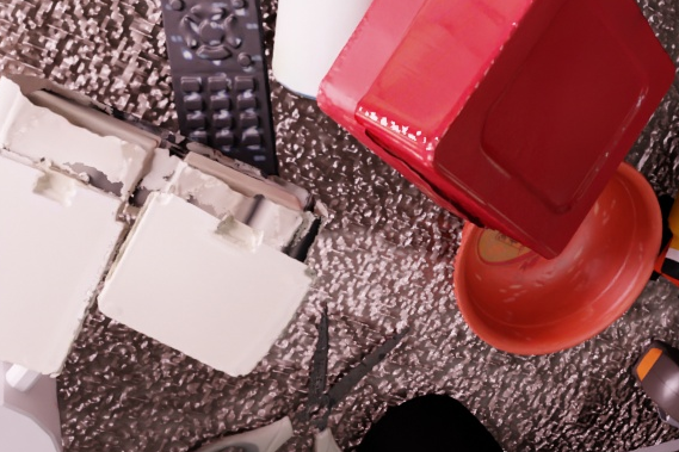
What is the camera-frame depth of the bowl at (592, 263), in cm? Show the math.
Edge pixels: (457, 306), (663, 225)
Real size across the line of sight ≈ 12.9 cm
Size in pixels = √((663 - 457)² + (306 - 225)²) = 221 px
Focal length ≈ 1090 px
Distance from the camera = focal length × real size / size in pixels = 1090 × 12.9 / 221 = 63.6 cm
